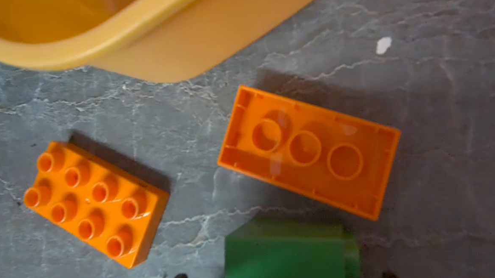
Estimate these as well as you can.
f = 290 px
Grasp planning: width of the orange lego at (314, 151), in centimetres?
3.2 cm.
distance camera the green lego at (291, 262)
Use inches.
3.5 in.
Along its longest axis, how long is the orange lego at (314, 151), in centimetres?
6.3 cm.
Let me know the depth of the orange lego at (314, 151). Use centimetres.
11.2 cm.
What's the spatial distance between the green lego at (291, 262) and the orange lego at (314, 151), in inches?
1.5 in.
